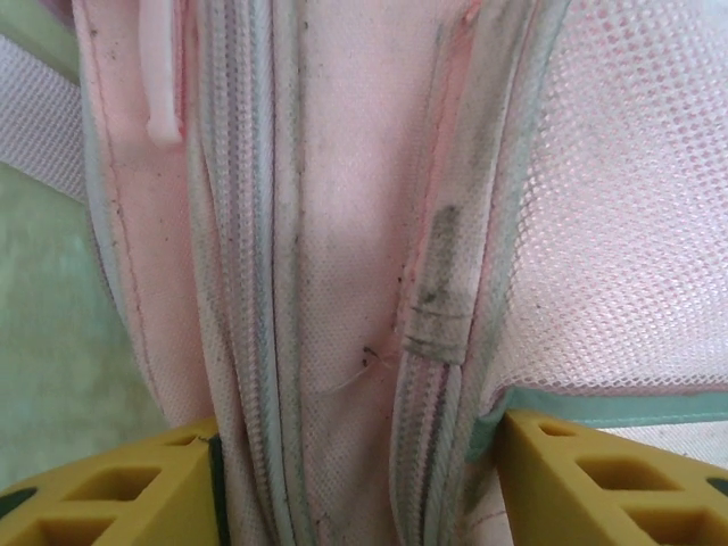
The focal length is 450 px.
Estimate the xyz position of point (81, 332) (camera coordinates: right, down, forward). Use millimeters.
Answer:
(-70, 15, 110)

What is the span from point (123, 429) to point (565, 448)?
10.2 centimetres

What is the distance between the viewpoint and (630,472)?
2.76 inches

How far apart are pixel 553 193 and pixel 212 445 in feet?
0.244

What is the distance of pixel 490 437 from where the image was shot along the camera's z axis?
0.092m

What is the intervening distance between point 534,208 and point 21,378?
12.0cm

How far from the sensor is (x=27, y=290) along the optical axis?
0.106m

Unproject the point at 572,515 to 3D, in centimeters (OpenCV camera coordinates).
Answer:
(2.9, 3.3, 6.1)

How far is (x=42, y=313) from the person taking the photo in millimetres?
107

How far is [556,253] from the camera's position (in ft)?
0.261

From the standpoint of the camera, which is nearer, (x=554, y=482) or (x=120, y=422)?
(x=554, y=482)

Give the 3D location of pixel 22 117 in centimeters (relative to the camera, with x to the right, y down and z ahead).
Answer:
(-8.3, -3.8, 10.8)

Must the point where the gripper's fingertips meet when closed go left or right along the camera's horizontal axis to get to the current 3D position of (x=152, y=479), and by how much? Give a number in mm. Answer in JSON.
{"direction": "left", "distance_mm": 34}

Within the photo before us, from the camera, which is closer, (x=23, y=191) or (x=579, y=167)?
(x=579, y=167)

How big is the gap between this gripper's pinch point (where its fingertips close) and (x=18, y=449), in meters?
0.083

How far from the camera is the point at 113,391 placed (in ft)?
0.367

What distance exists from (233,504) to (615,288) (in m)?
0.082

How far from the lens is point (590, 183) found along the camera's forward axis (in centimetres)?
7.7

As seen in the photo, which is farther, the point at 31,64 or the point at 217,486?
the point at 31,64

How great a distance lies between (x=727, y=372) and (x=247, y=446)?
0.315 ft

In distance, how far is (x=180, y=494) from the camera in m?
0.066

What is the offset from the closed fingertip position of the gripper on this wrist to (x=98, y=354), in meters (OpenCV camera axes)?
(-0.068, -0.014, 0.018)

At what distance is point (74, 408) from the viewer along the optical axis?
108 millimetres
